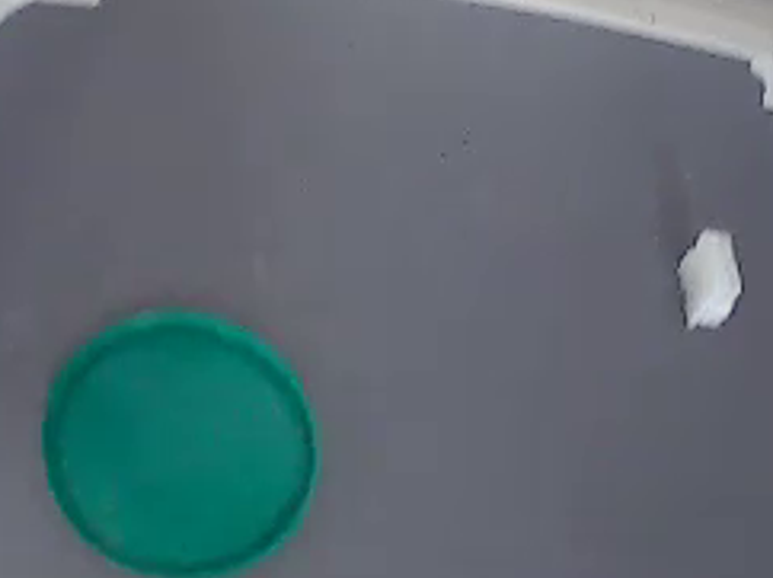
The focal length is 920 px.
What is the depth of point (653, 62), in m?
0.369
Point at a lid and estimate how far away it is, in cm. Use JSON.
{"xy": [174, 442], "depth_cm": 25.6}
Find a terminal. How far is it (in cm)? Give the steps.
Location: (707, 279)
Endpoints: (709, 231), (709, 327)
Size in the image = 327 - 231 = 96 px
Real size ≈ 3.2 cm
Distance from the camera = focal length · real size / size in the image = 920 · 3.2 / 96 = 30.7 cm
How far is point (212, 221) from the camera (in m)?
0.301
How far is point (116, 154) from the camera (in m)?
0.310
